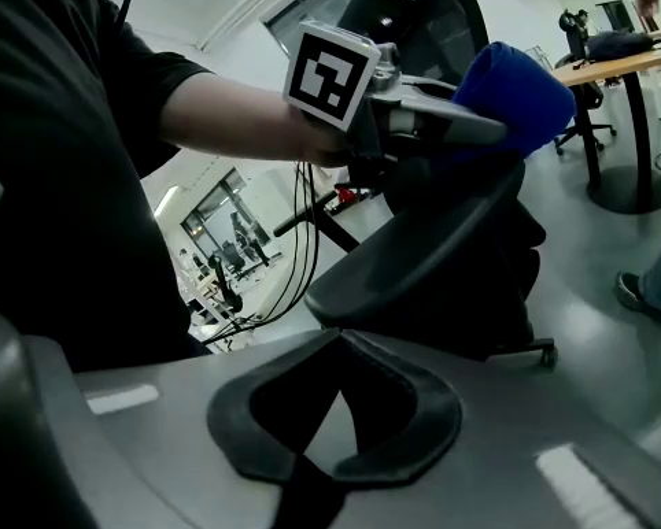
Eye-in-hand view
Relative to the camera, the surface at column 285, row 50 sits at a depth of 8.9 ft.
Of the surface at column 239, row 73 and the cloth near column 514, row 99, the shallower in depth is the cloth near column 514, row 99.
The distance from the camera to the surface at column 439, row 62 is 7.9 ft.
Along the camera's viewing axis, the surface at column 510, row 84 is 0.3 ft out.
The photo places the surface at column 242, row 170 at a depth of 13.7 ft.
